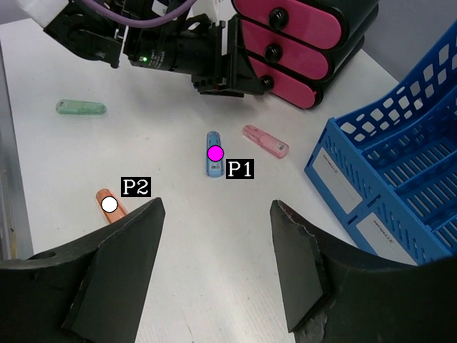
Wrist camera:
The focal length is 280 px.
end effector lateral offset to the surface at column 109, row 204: 17 cm left
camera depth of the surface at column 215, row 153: 45 cm
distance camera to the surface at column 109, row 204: 40 cm
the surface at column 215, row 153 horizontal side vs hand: left
